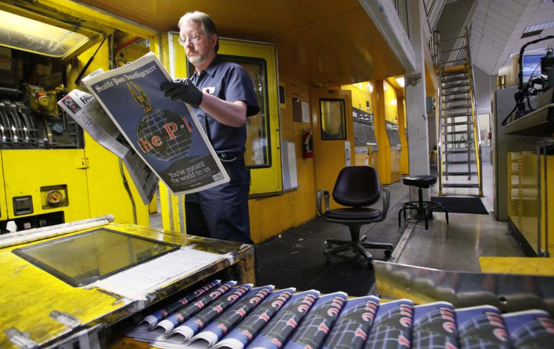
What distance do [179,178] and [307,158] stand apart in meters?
3.33

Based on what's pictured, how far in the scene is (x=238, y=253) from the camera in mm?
949

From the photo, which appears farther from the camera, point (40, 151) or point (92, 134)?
point (40, 151)

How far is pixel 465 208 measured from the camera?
15.0 feet

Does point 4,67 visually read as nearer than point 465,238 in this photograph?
Yes

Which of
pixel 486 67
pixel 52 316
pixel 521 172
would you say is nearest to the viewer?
pixel 52 316

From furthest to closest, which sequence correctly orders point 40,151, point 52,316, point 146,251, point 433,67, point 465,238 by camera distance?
1. point 433,67
2. point 465,238
3. point 40,151
4. point 146,251
5. point 52,316

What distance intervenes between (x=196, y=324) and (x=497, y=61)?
16.1 m

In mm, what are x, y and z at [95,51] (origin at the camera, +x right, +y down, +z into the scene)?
(-1573, -1069, 2534)

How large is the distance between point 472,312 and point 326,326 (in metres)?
0.28

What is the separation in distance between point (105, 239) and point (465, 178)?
843 cm

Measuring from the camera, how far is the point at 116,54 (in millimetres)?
3024

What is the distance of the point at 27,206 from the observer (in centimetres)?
203

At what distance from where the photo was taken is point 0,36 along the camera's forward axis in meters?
2.08

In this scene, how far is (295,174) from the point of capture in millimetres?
4206

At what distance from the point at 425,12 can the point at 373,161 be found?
10.2ft

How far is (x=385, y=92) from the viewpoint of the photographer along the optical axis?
28.2 ft

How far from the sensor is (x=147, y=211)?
8.84ft

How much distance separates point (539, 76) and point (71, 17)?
3.71m

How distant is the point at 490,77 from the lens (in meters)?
14.0

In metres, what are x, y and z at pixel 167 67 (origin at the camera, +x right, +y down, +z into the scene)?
(-0.91, -0.89, 2.43)

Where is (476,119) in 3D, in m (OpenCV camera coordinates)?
(4.25, -1.17, 6.22)

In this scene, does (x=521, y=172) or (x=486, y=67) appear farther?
(x=486, y=67)
